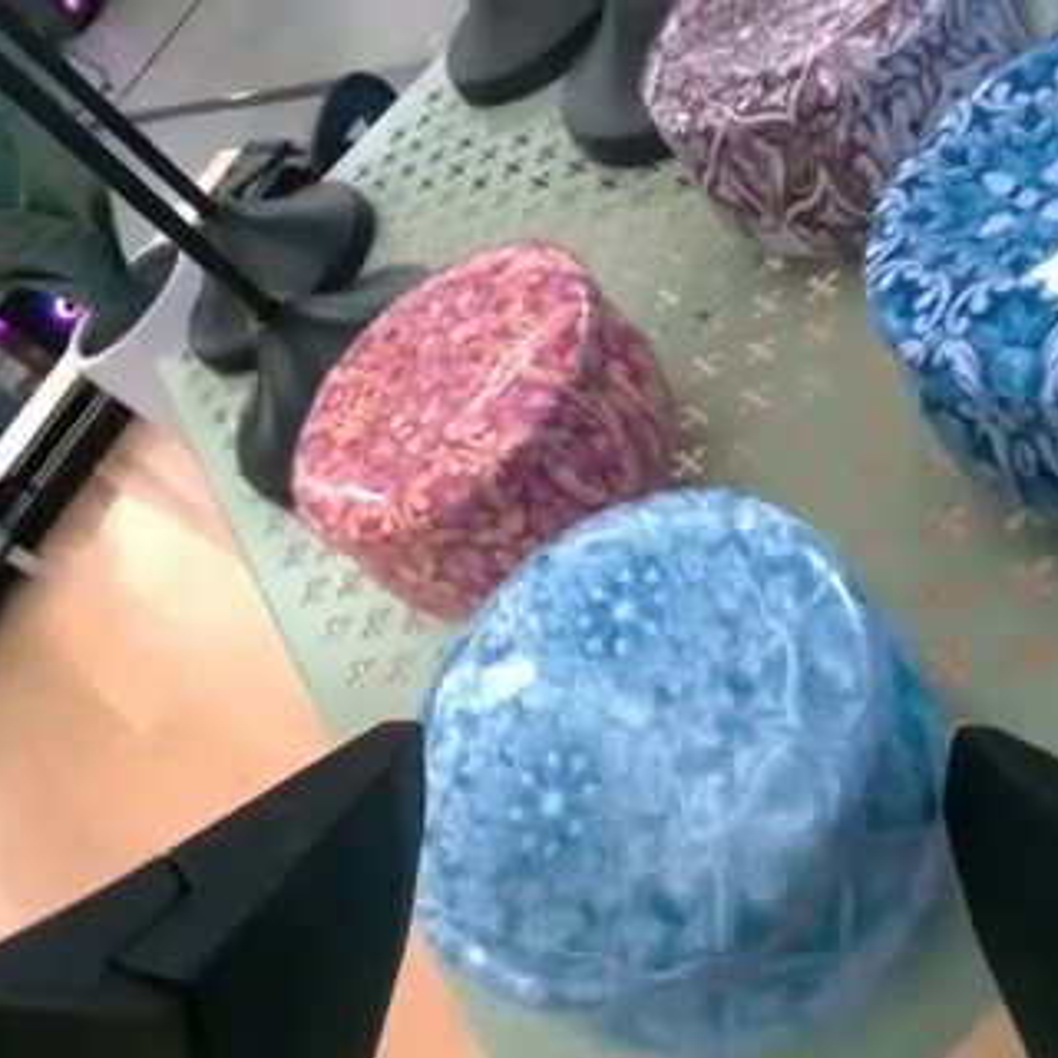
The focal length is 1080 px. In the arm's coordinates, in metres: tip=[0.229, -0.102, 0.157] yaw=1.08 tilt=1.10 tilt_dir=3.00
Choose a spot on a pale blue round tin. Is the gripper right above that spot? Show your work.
Pale blue round tin: at (669, 662)
Spot straight below the gripper: (701, 770)
Gap right in the picture ≈ -0.001 m
Gap up in the picture ≈ 0.011 m
Picture right, in the arm's axes = (cos(yaw), sin(yaw)) = (cos(1.08), sin(1.08)) = (0.471, 0.882)
Picture up, in the arm's axes = (-sin(yaw), cos(yaw)) = (-0.882, 0.471)
Move = gap right × picture right + gap up × picture up = -0.001 × (0.471, 0.882) + 0.011 × (-0.882, 0.471) = (-0.010, 0.004) m
New position = tip + move = (0.229, -0.102) + (-0.010, 0.004) = (0.219, -0.098) m
Length of the move = √((-0.010)² + 0.004²) = 0.011 m
Lined up (within 0.02 m)? 0.011 < 0.02, so yes
